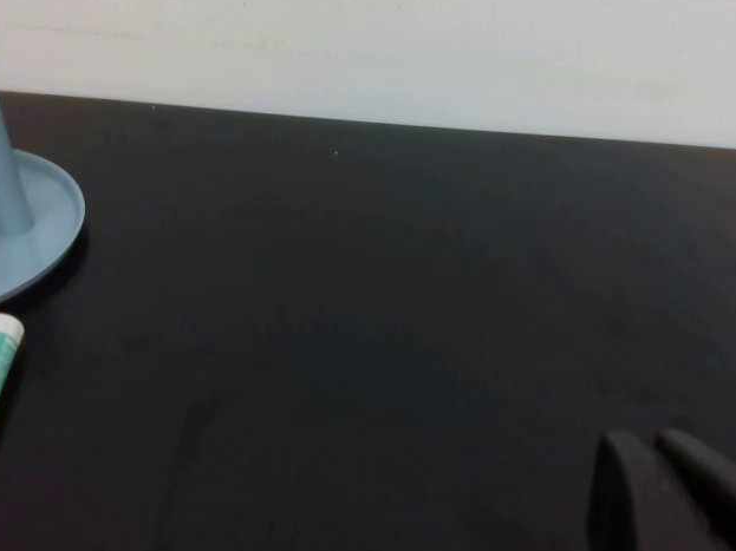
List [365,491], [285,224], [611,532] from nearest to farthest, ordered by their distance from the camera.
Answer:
1. [611,532]
2. [365,491]
3. [285,224]

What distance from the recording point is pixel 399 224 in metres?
0.461

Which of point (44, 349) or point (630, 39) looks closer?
point (44, 349)

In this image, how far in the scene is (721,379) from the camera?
0.386 m

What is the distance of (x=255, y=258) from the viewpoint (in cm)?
42.0

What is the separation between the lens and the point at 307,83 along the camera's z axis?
0.545 metres

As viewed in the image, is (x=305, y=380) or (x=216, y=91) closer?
(x=305, y=380)

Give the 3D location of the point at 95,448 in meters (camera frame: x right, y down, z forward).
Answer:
(-0.119, 0.076, 0.310)

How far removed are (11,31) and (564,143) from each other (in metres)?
0.418

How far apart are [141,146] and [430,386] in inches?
10.89

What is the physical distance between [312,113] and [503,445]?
12.78 inches

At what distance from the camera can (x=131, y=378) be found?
342mm

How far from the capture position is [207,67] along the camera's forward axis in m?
0.535

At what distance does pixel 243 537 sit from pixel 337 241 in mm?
202

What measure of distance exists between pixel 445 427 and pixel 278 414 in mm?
80

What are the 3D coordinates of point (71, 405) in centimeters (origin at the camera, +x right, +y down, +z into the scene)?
(-13.5, 5.9, 32.5)

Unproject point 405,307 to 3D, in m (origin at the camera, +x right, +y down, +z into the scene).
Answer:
(0.021, 0.018, 0.401)

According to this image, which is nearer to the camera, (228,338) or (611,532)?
(611,532)

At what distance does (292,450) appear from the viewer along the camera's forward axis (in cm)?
32.0

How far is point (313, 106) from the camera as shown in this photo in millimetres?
558

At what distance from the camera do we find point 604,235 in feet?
1.565

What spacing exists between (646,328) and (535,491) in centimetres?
14.0

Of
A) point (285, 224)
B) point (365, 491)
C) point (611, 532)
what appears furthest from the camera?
point (285, 224)
